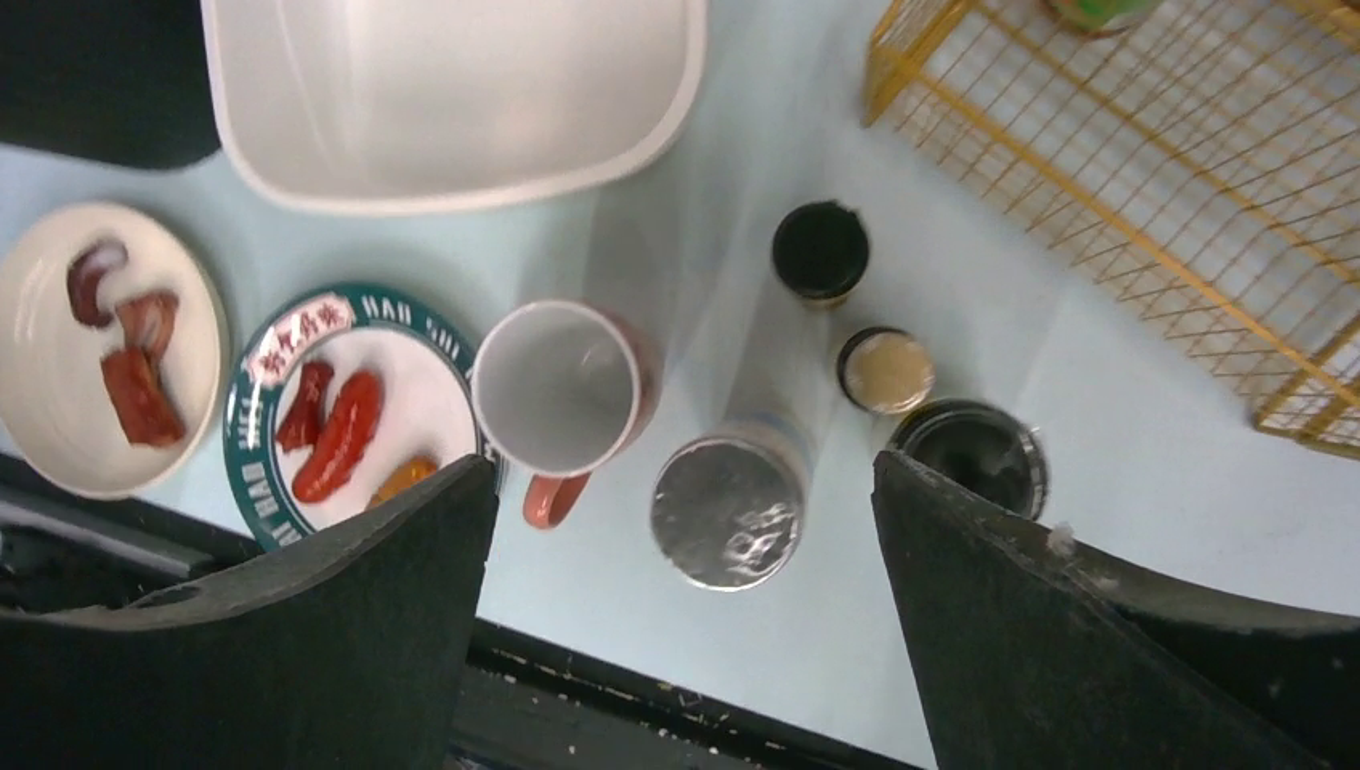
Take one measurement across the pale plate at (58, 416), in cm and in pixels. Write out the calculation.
True size ≈ 20.2 cm
Opposite edges: (113, 204), (113, 498)
Apparent size = 498 - 204 = 294 px
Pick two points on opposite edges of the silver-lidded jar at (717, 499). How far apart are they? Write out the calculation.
True size ≈ 5.6 cm
Opposite edges: (655, 494), (805, 507)
Apparent size = √((805 - 655)² + (507 - 494)²) = 151 px
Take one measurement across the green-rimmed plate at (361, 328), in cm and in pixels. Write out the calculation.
True size ≈ 13.1 cm
Opposite edges: (307, 294), (377, 487)
Apparent size = √((377 - 307)² + (487 - 294)²) = 205 px
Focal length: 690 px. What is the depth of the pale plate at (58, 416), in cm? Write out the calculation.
Distance from the camera = focal length · true size / apparent size = 690 · 20.2 / 294 = 47.4 cm
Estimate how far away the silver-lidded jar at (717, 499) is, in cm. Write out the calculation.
Distance from the camera = focal length · true size / apparent size = 690 · 5.6 / 151 = 25.6 cm
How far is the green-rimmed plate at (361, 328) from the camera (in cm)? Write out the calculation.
Distance from the camera = focal length · true size / apparent size = 690 · 13.1 / 205 = 44.1 cm
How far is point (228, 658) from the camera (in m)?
0.06
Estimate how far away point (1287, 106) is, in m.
0.33
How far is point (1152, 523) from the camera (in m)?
0.36
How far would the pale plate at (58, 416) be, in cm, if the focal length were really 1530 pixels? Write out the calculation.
Distance from the camera = focal length · true size / apparent size = 1530 · 20.2 / 294 = 105.1 cm
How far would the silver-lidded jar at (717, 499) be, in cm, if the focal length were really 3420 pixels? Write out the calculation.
Distance from the camera = focal length · true size / apparent size = 3420 · 5.6 / 151 = 126.8 cm
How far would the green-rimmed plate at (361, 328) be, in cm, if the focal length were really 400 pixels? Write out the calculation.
Distance from the camera = focal length · true size / apparent size = 400 · 13.1 / 205 = 25.6 cm
